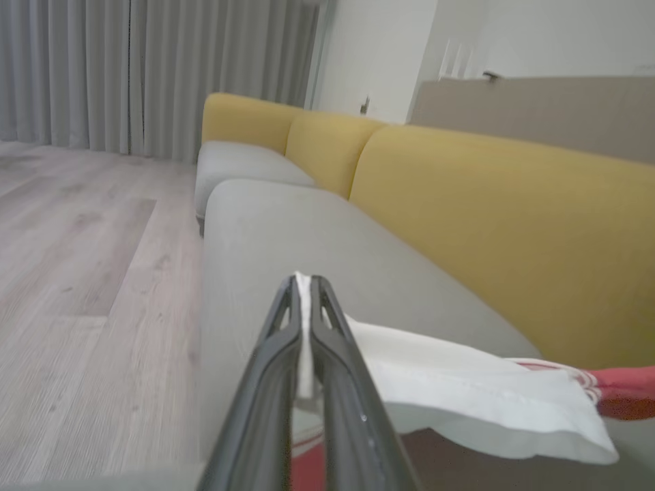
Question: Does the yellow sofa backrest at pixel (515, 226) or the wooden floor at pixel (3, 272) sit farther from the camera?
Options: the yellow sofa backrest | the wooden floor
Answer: the wooden floor

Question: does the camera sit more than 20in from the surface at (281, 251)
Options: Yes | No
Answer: Yes

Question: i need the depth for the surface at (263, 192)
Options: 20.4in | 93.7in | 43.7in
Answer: 43.7in

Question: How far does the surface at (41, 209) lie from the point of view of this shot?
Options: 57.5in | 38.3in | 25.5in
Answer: 57.5in

